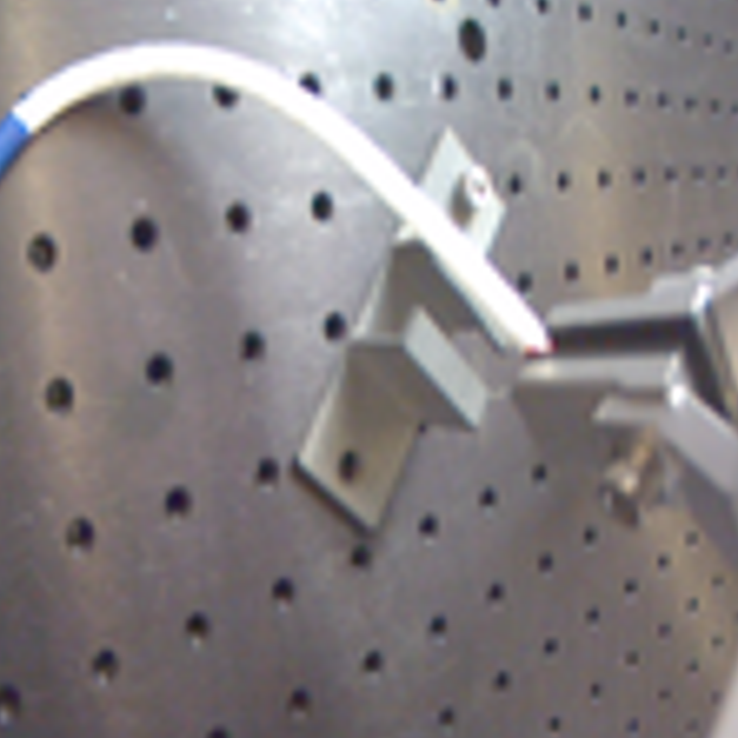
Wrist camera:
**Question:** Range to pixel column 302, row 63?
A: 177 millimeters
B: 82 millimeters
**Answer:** A

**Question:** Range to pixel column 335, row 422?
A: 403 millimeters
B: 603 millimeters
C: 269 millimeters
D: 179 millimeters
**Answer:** D

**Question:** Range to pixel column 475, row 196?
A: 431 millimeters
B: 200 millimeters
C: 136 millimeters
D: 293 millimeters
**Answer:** B

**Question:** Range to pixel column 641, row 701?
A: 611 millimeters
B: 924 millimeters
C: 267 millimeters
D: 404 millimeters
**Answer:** C

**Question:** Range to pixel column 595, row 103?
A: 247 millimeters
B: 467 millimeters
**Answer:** A

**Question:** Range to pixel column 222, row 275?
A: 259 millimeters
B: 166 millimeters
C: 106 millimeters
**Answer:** B

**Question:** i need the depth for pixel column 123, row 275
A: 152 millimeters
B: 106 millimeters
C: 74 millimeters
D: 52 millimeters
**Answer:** A

